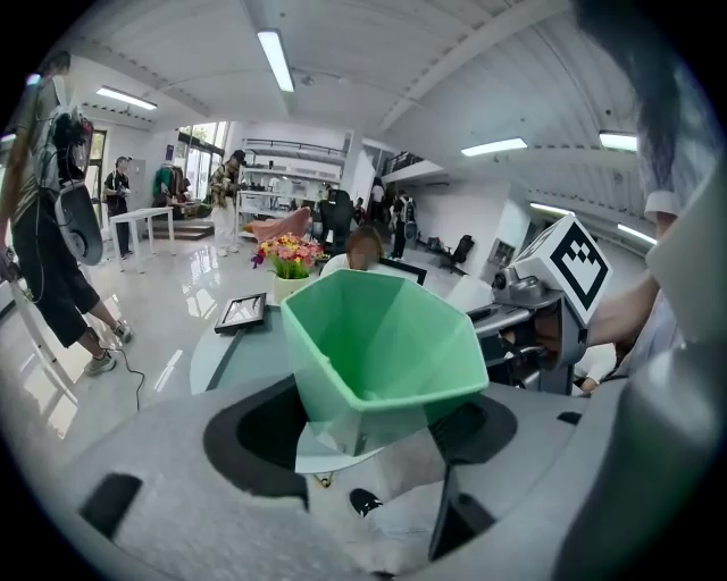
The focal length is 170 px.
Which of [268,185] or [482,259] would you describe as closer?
[268,185]

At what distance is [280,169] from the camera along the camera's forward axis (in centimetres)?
272.2

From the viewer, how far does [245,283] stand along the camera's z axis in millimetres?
1769

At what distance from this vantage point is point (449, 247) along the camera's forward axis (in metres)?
4.778

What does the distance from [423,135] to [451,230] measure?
2.858 meters

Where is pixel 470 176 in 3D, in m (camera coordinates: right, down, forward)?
(2.854, -3.026, 3.626)

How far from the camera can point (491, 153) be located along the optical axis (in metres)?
2.100

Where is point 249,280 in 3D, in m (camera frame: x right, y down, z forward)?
(-1.367, -0.110, 1.839)

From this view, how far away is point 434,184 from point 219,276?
6.103 metres

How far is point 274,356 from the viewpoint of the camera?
0.992 ft

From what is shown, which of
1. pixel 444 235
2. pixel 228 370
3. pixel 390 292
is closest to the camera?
pixel 390 292

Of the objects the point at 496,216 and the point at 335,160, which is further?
the point at 496,216

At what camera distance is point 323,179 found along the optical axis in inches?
112.40

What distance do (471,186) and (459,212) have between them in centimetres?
82.3

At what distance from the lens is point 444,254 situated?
15.848ft

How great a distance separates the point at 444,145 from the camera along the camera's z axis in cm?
268.4

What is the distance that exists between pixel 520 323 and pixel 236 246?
365.4cm

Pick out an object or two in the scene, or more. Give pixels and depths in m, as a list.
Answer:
- green cup [379, 329]: 0.097 m
